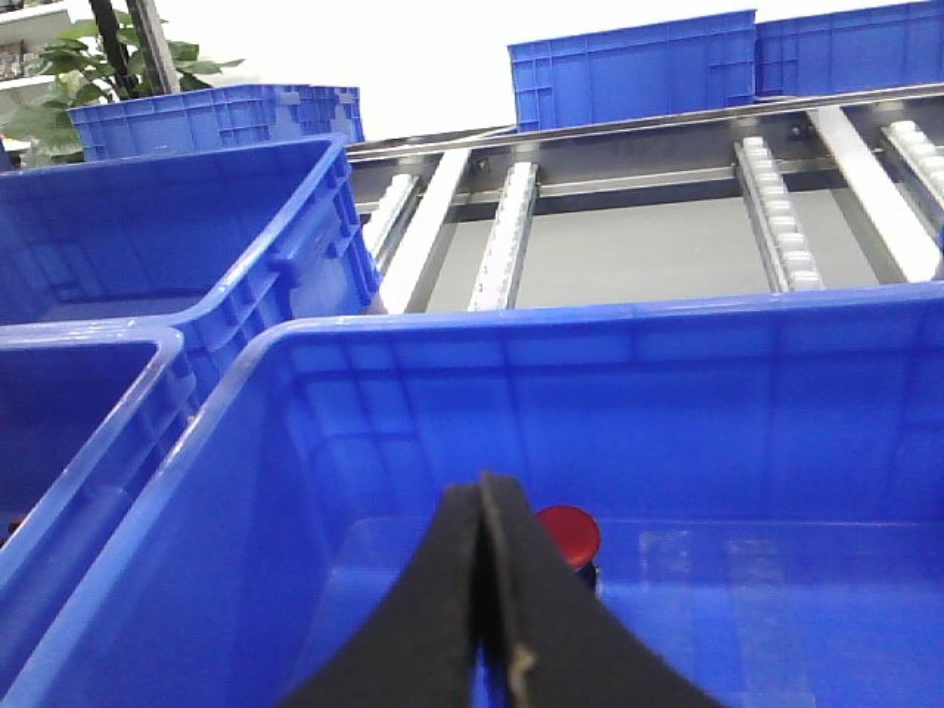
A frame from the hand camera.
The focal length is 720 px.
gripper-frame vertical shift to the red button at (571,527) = Down 6.1 inches
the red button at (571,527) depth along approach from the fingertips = 8.8 inches
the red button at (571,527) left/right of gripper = Right
